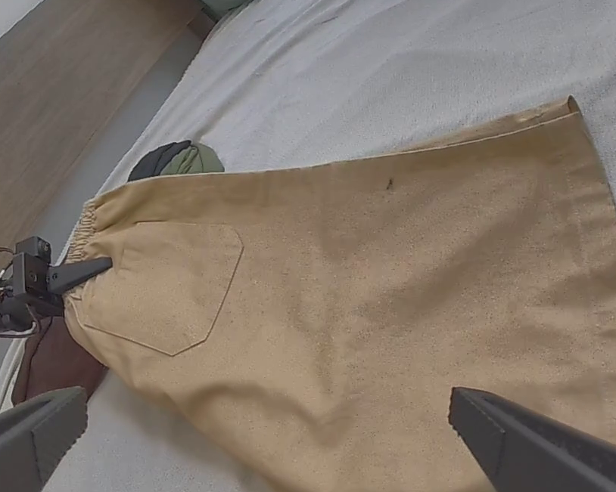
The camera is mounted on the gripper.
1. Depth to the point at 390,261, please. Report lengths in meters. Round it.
0.26 m
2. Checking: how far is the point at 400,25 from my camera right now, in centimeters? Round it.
43 cm
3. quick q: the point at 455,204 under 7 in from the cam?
No
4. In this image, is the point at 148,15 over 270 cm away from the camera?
No
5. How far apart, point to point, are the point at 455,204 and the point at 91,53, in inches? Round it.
45 in
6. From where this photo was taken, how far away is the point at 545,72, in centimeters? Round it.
26 cm
